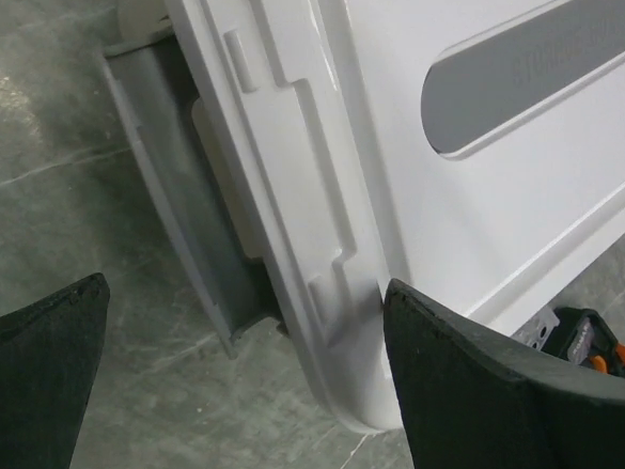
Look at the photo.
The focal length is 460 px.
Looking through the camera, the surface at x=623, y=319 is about 0.66 meters away.
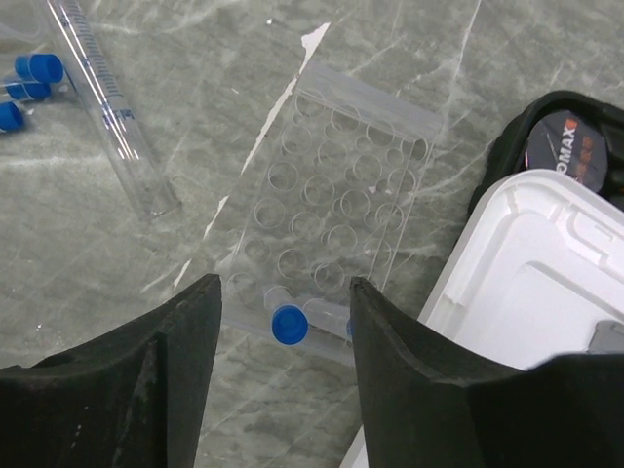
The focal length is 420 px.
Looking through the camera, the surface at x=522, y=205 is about 0.22 meters away.
